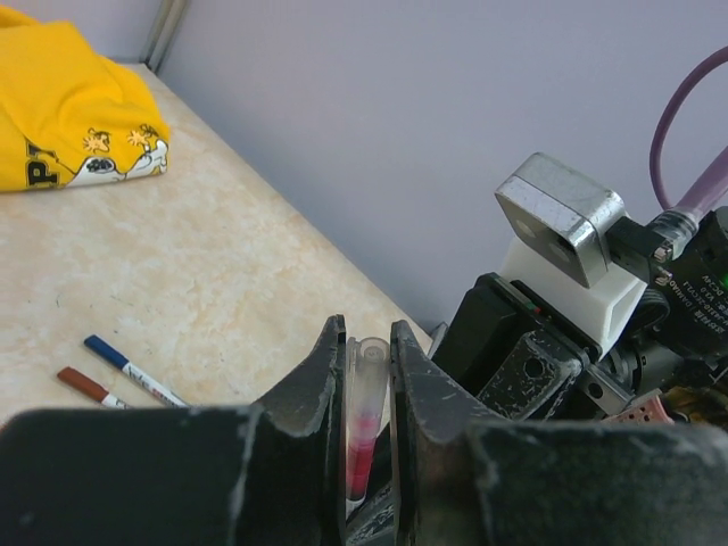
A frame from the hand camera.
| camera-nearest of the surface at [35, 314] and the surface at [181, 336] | surface at [35, 314] |
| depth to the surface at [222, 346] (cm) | 49.7 |
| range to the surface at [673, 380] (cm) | 24.8 |
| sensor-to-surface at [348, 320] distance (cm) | 66.9 |
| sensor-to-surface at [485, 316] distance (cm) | 18.5 |
